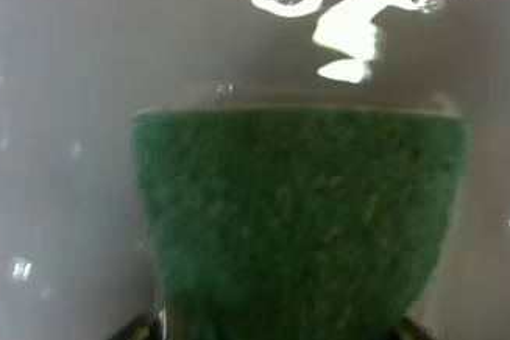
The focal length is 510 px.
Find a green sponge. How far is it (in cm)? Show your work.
Pixel: (300, 194)
Edge pixels: (159, 272), (429, 272)
Apparent span = 429 - 159 = 270 px
Physical span: about 4.6 cm
Distance from the camera = focal length * physical span / apparent span = 510 * 4.6 / 270 = 8.7 cm
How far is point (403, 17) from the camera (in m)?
0.100
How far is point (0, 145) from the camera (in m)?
0.105
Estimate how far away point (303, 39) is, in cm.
10.1
